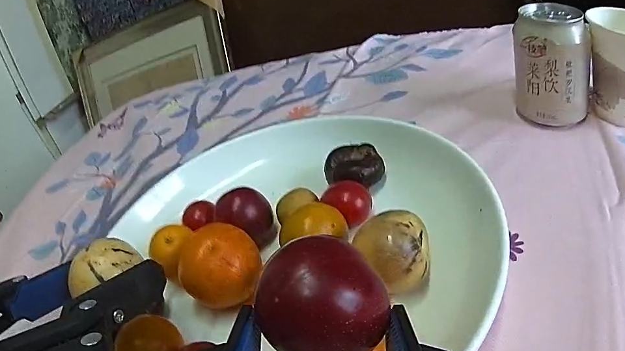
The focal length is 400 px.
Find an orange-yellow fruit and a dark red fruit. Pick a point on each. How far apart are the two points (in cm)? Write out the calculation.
Orange-yellow fruit: at (218, 269), depth ≈ 19.8 cm
Dark red fruit: at (323, 307), depth ≈ 10.5 cm
Difference in the image plane ≈ 5.4 cm
Depth difference = 19.8 − 10.5 = 9.3 cm
Total distance = √(difference in the image plane² + depth difference²) = √(5.4² + 9.3²) = 10.8 cm
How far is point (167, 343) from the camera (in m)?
0.176
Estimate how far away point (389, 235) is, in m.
0.183
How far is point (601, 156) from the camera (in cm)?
23.5
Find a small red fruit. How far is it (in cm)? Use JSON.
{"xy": [200, 213], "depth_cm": 25.3}
